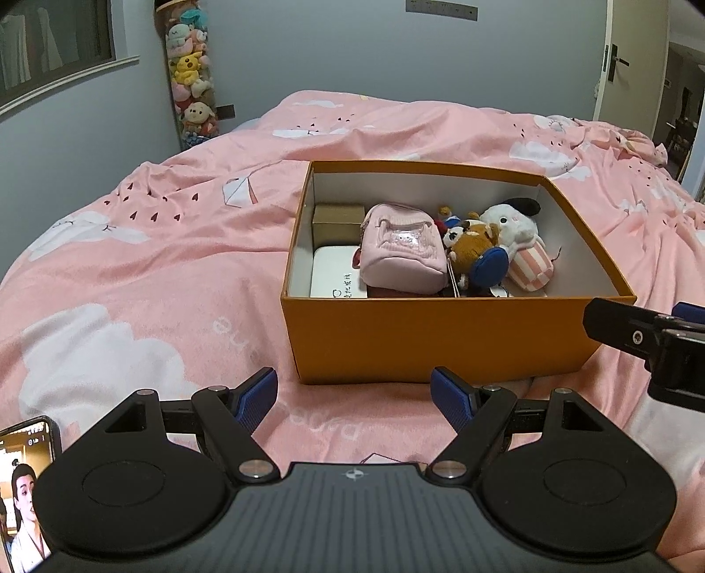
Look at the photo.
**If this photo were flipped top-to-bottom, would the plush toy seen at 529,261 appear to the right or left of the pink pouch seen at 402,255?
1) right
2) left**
1)

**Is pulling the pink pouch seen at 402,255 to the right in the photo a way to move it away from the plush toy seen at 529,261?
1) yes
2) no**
2)

